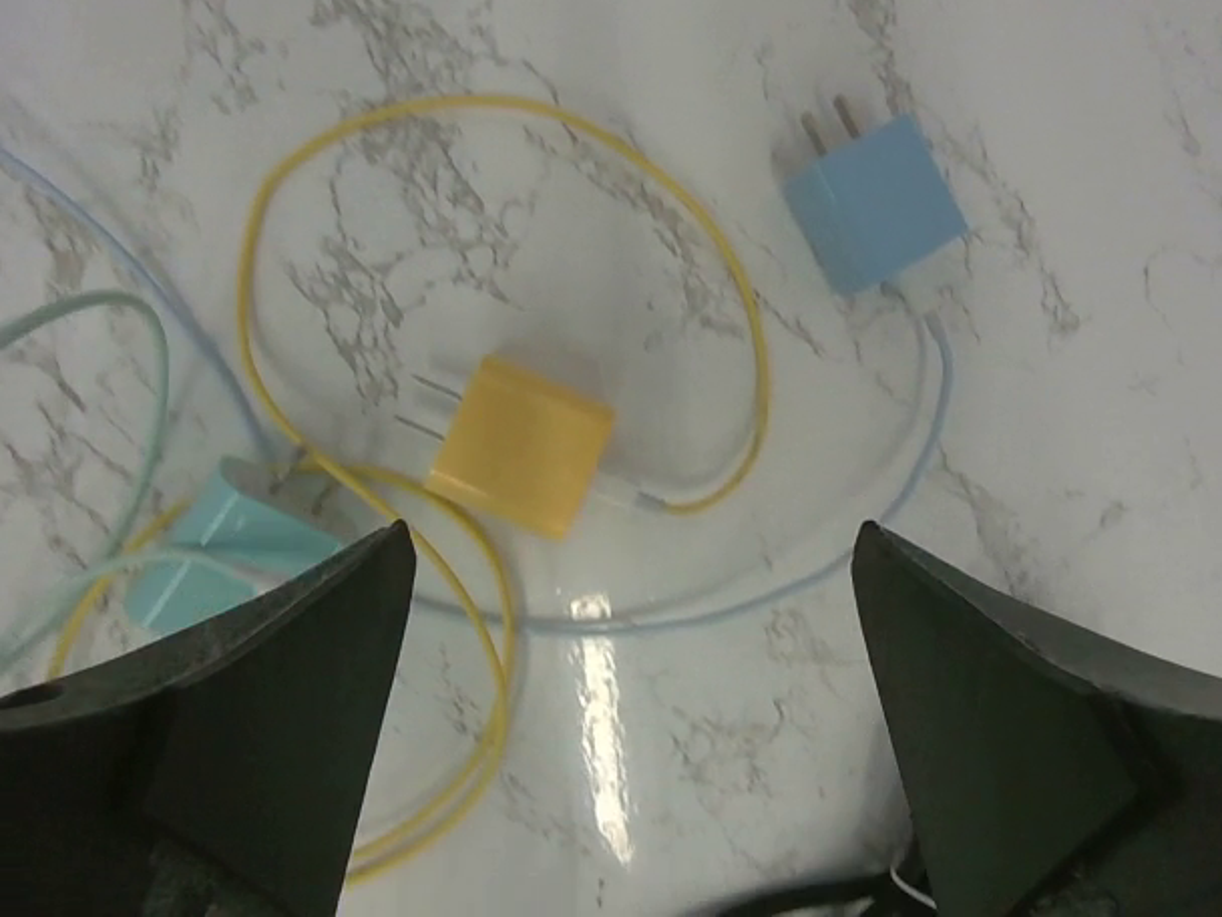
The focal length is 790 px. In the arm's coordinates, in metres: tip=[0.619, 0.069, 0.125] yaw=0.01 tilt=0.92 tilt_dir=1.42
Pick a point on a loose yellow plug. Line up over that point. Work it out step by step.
Loose yellow plug: at (525, 447)
Going straight down, the gripper lands at: (579, 519)
Error right in the image: about -0.015 m
Error up in the image: about 0.020 m
Image right, in the arm's axes = (cos(yaw), sin(yaw)) = (cos(0.01), sin(0.01)) = (1.000, 0.010)
Image up, in the arm's axes = (-sin(yaw), cos(yaw)) = (-0.010, 1.000)
Move = error right * image right + error up * image up = -0.015 * (1.000, 0.010) + 0.020 * (-0.010, 1.000) = (-0.015, 0.020) m
Target = tip + move = (0.619, 0.069) + (-0.015, 0.020) = (0.604, 0.089) m
Distance to move = sqrt((-0.015)^2 + 0.020^2) = 0.025 m
Lined up before moving (within 0.02 m)? 0.025 >= 0.02, so no
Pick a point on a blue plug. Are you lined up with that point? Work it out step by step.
Blue plug: at (869, 198)
Going straight down, the gripper lands at: (579, 519)
Error right in the image: about 0.089 m
Error up in the image: about 0.096 m
Image right, in the arm's axes = (cos(yaw), sin(yaw)) = (cos(0.01), sin(0.01)) = (1.000, 0.010)
Image up, in the arm's axes = (-sin(yaw), cos(yaw)) = (-0.010, 1.000)
Move = error right * image right + error up * image up = 0.089 * (1.000, 0.010) + 0.096 * (-0.010, 1.000) = (0.088, 0.097) m
Target = tip + move = (0.619, 0.069) + (0.088, 0.097) = (0.707, 0.166) m
Distance to move = sqrt(0.088^2 + 0.097^2) = 0.131 m
Lined up (within 0.02 m)? 0.131 >= 0.02, so no
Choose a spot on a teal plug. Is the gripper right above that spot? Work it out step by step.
Teal plug: at (212, 545)
Going straight down, the gripper lands at: (579, 519)
Error right in the image: about -0.096 m
Error up in the image: about -0.005 m
Image right, in the arm's axes = (cos(yaw), sin(yaw)) = (cos(0.01), sin(0.01)) = (1.000, 0.010)
Image up, in the arm's axes = (-sin(yaw), cos(yaw)) = (-0.010, 1.000)
Move = error right * image right + error up * image up = -0.096 * (1.000, 0.010) + (-0.005) * (-0.010, 1.000) = (-0.096, -0.006) m
Target = tip + move = (0.619, 0.069) + (-0.096, -0.006) = (0.523, 0.063) m
Distance to move = sqrt((-0.096)^2 + (-0.006)^2) = 0.096 m
Lined up (within 0.02 m)? 0.096 >= 0.02, so no
